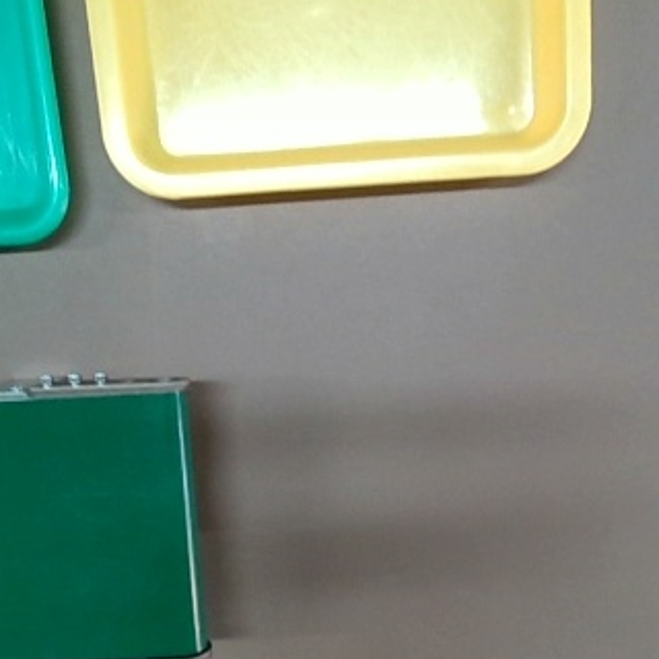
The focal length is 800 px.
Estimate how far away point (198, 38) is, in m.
0.442
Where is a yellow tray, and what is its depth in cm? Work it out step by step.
Pixel: (268, 60)
Edge pixels: (95, 64), (590, 64)
Size in pixels = 590 - 95 = 495 px
Real size ≈ 26.4 cm
Depth = focal length * real size / size in pixels = 800 * 26.4 / 495 = 42.7 cm
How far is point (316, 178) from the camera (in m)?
0.437
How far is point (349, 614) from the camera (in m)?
0.516
